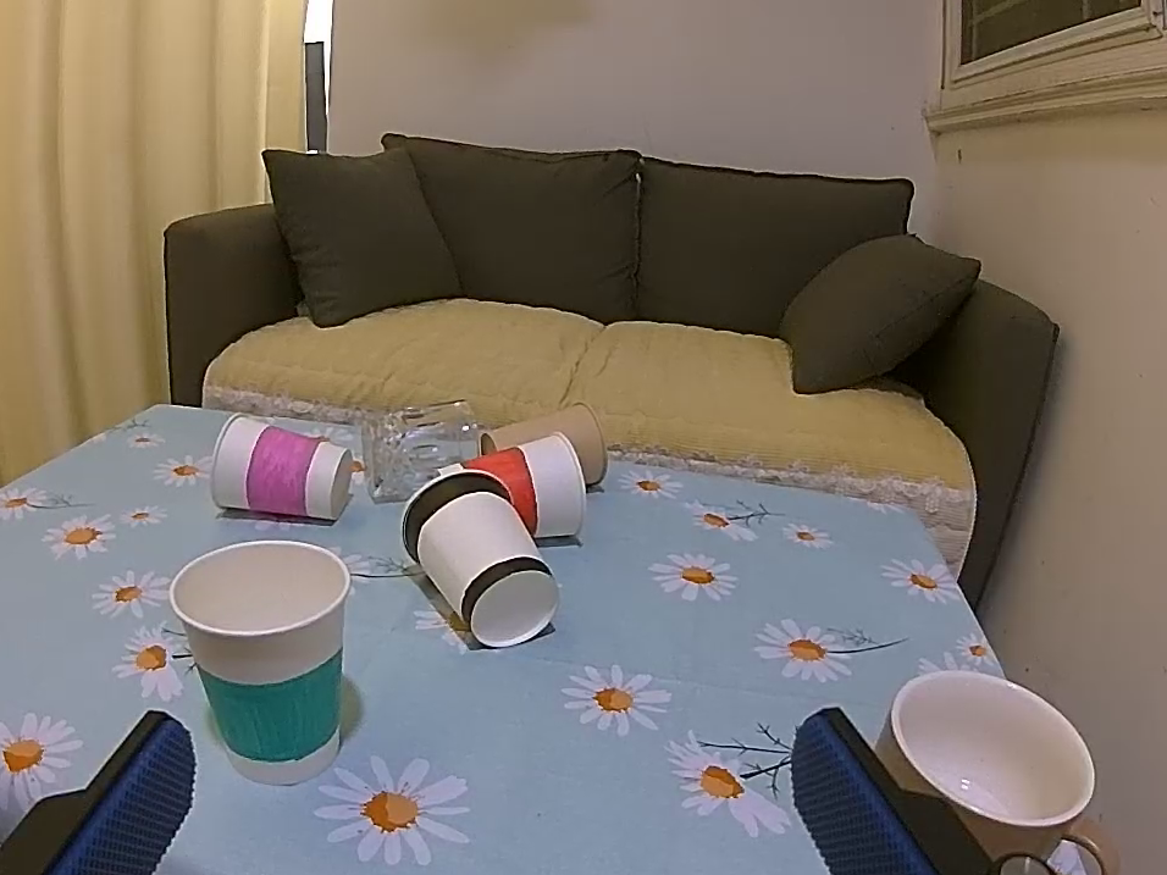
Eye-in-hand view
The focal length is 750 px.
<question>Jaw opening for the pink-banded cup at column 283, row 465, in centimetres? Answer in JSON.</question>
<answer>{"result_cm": 6.7}</answer>
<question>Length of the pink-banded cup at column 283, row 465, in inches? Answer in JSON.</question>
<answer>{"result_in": 4.0}</answer>
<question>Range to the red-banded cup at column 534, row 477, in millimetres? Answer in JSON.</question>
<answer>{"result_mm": 496}</answer>
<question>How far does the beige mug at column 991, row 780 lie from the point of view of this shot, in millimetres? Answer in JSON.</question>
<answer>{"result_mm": 247}</answer>
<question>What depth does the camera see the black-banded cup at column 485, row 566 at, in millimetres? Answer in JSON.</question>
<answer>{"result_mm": 397}</answer>
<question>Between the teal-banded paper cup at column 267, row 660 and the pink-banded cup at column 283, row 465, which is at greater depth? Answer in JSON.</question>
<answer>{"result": "pink-banded cup"}</answer>
